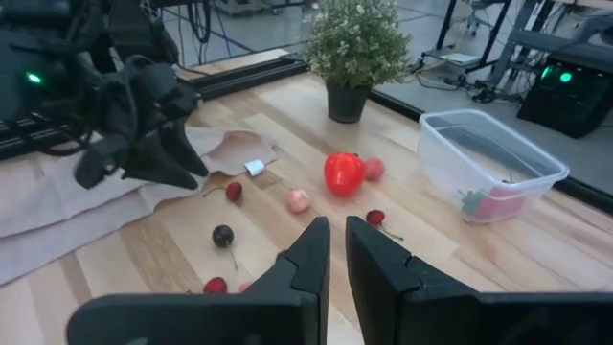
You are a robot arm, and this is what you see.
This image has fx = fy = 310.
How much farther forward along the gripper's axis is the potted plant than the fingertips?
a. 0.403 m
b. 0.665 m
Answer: a.
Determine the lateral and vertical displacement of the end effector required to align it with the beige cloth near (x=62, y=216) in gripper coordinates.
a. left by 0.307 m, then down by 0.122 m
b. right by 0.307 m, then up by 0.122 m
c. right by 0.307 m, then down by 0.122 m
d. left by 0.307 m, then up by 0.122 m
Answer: a.
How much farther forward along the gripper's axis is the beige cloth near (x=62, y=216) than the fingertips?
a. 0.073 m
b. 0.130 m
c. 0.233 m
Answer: c.
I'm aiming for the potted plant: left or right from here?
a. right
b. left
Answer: a.
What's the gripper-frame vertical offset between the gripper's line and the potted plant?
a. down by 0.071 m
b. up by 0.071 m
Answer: b.
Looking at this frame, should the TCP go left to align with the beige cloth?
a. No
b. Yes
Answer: b.
